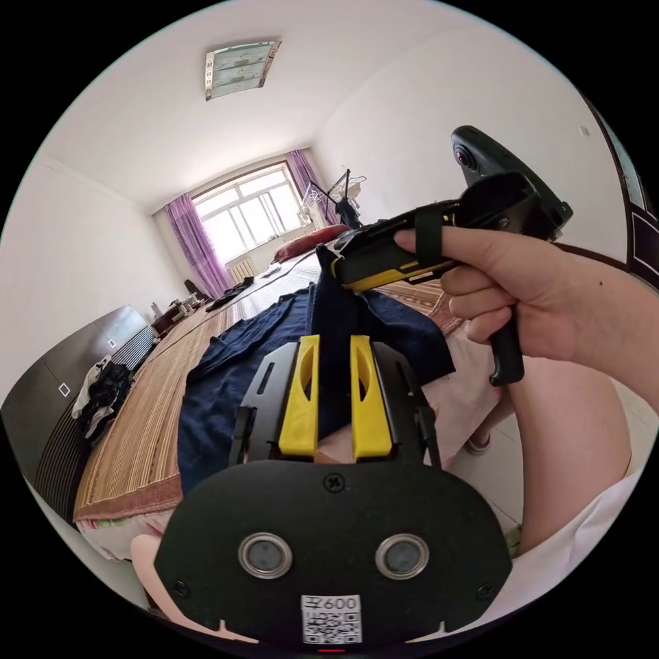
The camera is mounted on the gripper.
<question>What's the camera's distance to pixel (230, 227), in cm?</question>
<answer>473.5</answer>
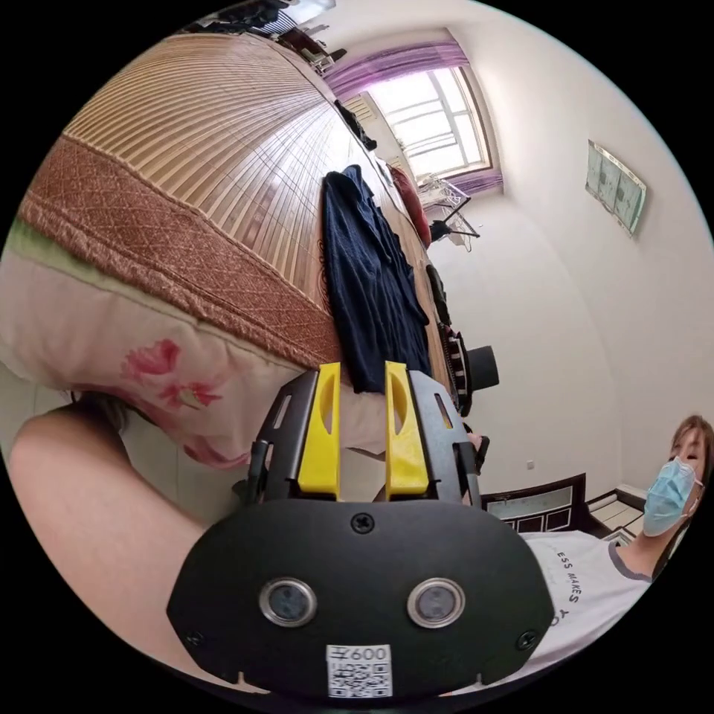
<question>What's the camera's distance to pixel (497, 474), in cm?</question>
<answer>316.7</answer>
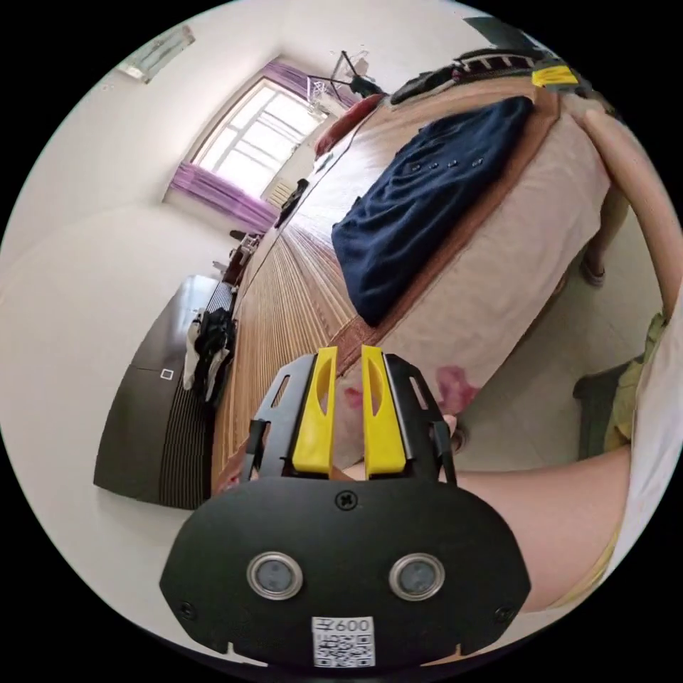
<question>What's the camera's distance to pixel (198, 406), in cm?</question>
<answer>128.0</answer>
